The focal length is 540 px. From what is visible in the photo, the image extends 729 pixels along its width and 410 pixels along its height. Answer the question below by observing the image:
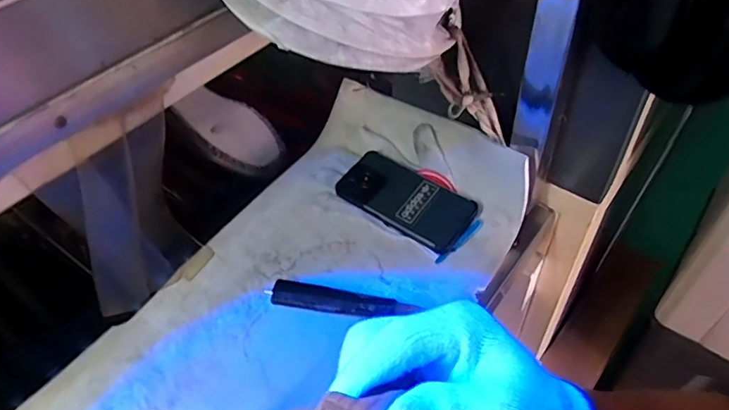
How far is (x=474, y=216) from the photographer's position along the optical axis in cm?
63.4

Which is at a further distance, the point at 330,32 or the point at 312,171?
the point at 312,171

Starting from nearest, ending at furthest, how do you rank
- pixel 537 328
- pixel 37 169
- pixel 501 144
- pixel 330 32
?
pixel 330 32, pixel 37 169, pixel 501 144, pixel 537 328

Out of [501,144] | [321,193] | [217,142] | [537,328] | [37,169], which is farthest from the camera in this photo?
[537,328]

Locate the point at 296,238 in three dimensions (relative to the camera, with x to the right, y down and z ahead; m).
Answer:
(-0.077, 0.039, 0.644)

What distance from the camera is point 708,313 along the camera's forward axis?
2.407 feet

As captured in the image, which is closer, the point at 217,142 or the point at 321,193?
the point at 321,193

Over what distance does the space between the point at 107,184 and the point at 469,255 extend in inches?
14.67

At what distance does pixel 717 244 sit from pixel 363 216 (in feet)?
1.474

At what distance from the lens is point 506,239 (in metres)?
0.620

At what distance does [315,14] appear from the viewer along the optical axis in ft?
1.327

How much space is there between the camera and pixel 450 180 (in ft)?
2.176

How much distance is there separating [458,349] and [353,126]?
48.5 cm

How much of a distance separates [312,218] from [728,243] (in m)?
0.514

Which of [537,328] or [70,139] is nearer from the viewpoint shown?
[70,139]

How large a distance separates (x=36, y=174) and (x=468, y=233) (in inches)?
16.82

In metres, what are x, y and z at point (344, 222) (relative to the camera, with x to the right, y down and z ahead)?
(-0.022, 0.020, 0.652)

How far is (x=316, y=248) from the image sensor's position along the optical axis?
0.636 m

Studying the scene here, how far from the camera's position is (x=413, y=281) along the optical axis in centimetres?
59.9

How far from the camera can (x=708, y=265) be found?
2.248 feet

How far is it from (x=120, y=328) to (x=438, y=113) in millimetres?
438

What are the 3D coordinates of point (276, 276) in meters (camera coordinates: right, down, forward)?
(-0.096, 0.079, 0.616)

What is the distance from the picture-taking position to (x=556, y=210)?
2.209 ft
